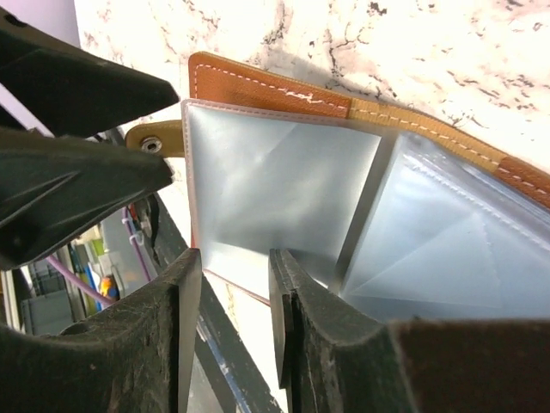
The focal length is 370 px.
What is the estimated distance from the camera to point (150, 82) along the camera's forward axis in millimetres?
183

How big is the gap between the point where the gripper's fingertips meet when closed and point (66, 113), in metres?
0.122

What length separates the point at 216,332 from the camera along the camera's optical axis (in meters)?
0.321

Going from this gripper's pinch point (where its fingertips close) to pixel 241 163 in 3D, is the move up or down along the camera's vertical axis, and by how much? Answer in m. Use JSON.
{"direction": "up", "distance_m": 0.035}

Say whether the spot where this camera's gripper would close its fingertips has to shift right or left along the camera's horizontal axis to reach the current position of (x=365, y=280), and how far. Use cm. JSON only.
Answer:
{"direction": "right", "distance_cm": 4.5}

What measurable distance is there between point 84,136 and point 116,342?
6.82 inches

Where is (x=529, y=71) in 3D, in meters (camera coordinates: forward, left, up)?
(0.084, -0.055, 0.029)

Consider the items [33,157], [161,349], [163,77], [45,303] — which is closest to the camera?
[161,349]

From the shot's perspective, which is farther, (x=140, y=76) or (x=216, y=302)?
(x=216, y=302)

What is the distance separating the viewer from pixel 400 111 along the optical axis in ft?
0.360

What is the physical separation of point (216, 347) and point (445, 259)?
274 millimetres

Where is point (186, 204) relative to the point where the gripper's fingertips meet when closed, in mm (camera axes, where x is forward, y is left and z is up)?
(158, 58, 21)

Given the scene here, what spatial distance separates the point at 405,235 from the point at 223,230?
7.3 centimetres

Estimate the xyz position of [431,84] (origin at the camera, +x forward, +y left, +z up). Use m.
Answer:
(0.103, -0.042, 0.033)

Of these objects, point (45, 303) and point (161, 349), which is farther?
point (45, 303)

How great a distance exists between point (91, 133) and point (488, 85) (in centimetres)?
18.6

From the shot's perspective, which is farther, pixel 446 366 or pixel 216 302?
pixel 216 302

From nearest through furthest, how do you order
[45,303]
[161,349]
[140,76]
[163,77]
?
[161,349]
[140,76]
[163,77]
[45,303]

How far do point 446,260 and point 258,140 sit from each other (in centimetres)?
6.8

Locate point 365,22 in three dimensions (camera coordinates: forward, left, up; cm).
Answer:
(11.6, -2.8, 5.6)

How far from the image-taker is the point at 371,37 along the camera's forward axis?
0.115 meters

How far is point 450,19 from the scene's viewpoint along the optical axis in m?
0.095

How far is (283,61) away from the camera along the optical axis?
0.154 m

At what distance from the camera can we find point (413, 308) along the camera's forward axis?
0.110m

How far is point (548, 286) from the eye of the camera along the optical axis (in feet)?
0.270

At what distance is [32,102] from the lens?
18.0 cm

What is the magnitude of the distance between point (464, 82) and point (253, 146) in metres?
0.065
